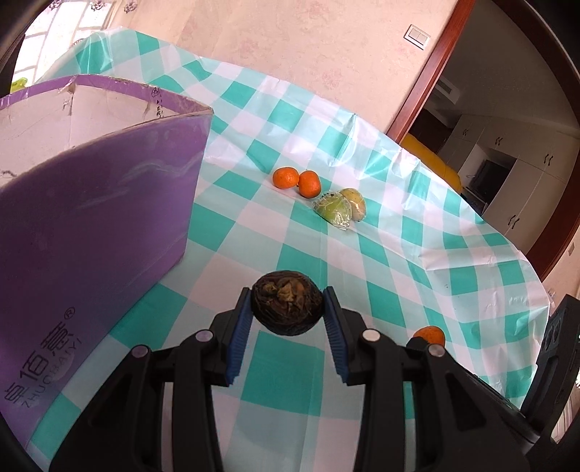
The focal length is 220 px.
Along the viewing direction, how far away is pixel (x=281, y=254)? Measure in cm.
Answer:
23.4cm
Tell me which of pixel (x=257, y=68) and pixel (x=465, y=188) is more distant from the lens.
Answer:
Pixel (x=465, y=188)
If you stretched a string from pixel (x=257, y=68) straight to pixel (x=443, y=104), how long would it be? Measure in cm.
Answer:
453.5cm
What's the depth to pixel (x=323, y=388)? Measure in cm.
Answer:
13.7cm
distance camera pixel (x=443, y=104)
Measure in cm.
Answer:
308.7cm
is pixel (x=374, y=342) further away than 20cm from cam
Answer:
No
Is the camera more than 7cm away from pixel (x=188, y=103)?
Answer:
Yes
